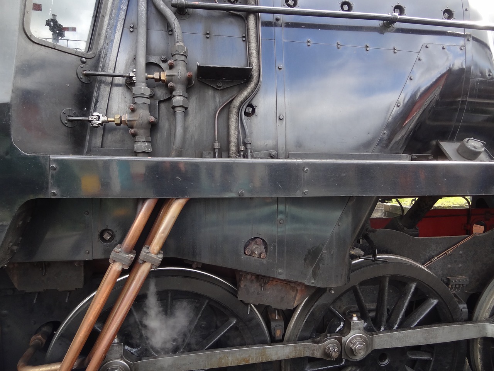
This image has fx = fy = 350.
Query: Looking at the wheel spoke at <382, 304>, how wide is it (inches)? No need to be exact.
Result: 3 in.
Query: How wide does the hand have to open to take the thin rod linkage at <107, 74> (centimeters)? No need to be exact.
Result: 3 cm.
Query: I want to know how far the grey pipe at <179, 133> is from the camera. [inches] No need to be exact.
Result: 85 in.
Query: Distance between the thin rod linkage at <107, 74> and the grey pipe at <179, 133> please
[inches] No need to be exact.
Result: 22 in.
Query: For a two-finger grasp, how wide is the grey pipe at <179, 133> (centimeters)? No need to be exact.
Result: 6 cm.
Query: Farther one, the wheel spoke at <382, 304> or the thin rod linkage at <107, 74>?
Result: The wheel spoke.
